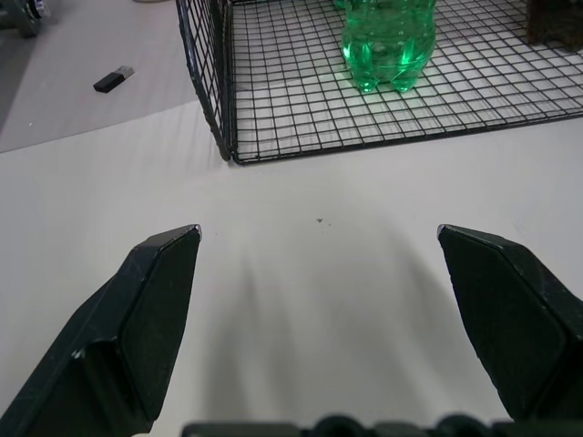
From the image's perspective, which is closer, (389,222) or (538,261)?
(538,261)

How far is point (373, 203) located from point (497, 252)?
0.109 meters

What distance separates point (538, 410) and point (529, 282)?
23 millimetres

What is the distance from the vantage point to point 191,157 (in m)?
0.221

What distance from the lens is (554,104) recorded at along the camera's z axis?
219 mm

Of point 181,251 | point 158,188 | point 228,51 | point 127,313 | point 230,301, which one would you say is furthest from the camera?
point 228,51

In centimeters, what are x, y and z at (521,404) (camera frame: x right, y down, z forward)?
(4.5, 3.6, 6.9)

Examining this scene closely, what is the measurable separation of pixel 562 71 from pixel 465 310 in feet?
0.787

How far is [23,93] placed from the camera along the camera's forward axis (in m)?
0.296

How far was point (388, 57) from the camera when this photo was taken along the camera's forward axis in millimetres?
217

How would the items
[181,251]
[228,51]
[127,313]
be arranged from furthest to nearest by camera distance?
1. [228,51]
2. [181,251]
3. [127,313]

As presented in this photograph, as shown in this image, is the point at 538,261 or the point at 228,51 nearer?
the point at 538,261

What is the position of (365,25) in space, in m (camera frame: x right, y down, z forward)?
(0.042, -0.112, 0.206)

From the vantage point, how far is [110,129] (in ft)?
0.835

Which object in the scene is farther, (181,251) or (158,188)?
(158,188)

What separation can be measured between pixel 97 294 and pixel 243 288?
95mm

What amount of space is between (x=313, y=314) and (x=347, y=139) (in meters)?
0.110

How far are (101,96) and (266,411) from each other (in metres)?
0.261

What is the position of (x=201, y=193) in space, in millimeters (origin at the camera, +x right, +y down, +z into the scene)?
(-50, -14, 200)

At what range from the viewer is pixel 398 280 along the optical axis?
0.153m

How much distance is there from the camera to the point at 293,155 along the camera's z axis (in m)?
0.208

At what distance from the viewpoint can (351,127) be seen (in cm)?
22.2

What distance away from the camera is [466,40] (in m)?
0.278
